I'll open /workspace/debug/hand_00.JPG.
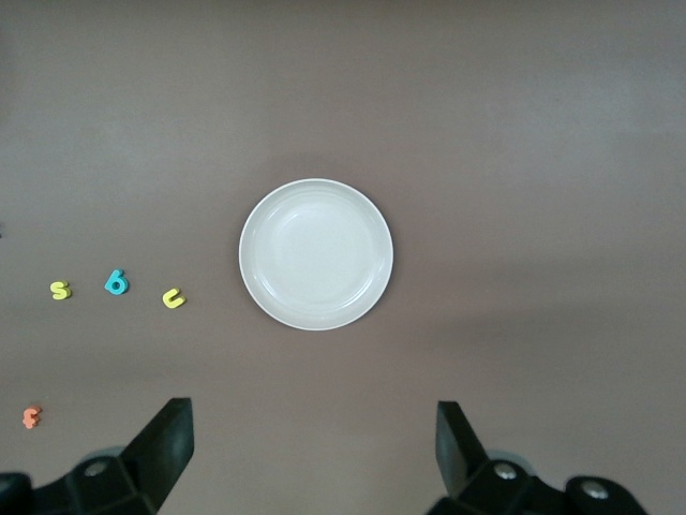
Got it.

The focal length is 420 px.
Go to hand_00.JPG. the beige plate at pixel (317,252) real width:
20 cm
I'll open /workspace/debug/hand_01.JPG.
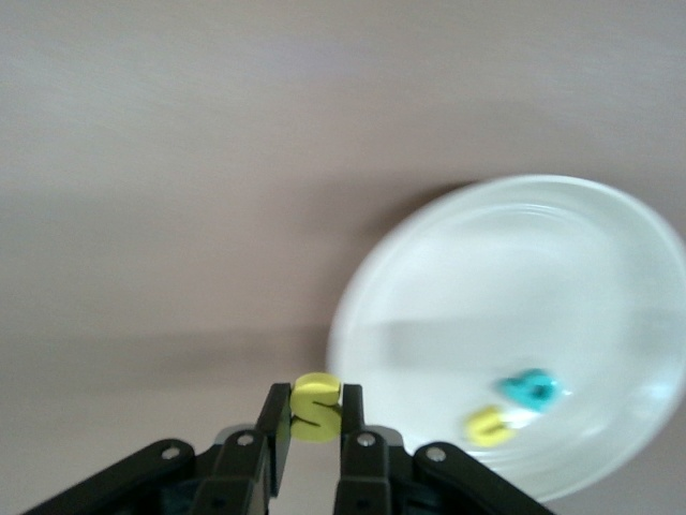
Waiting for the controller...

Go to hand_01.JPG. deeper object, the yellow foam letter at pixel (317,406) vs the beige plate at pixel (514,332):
the beige plate
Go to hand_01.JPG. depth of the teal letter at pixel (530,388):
25 cm
